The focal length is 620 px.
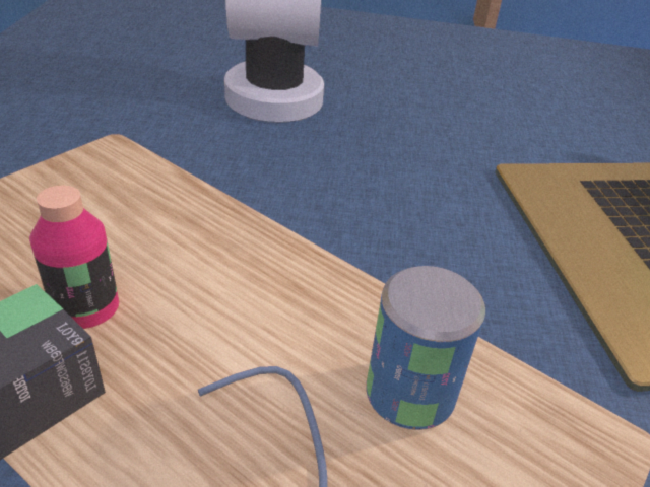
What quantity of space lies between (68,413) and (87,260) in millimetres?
115

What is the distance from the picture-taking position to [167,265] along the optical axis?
598mm

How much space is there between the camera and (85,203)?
665 millimetres

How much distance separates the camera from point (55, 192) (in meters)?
0.481

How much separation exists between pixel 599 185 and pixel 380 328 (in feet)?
1.481

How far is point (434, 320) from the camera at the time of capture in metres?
0.411

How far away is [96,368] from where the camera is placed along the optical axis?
46.2 centimetres

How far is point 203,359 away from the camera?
1.683 ft

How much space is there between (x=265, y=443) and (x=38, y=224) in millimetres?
239

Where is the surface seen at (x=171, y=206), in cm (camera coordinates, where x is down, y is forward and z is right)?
(-4.0, 67.1, -16.4)

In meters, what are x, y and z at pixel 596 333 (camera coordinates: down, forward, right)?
(0.084, 0.557, 0.252)

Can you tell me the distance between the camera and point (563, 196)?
2.363ft

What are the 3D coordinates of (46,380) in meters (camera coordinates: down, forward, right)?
(0.093, 0.430, -0.188)

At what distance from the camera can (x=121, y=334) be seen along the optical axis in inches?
20.82

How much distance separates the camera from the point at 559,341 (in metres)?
0.553

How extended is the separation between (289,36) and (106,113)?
258mm
